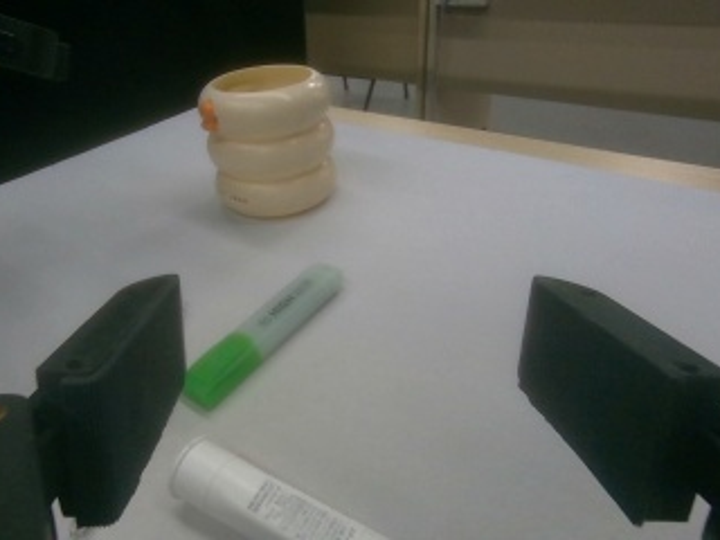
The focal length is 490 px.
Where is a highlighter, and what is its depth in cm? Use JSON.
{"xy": [237, 354], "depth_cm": 25.1}
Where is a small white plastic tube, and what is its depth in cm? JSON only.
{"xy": [271, 511], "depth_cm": 17.4}
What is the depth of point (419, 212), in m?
0.381
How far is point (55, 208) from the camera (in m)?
0.443
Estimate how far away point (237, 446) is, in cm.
22.3
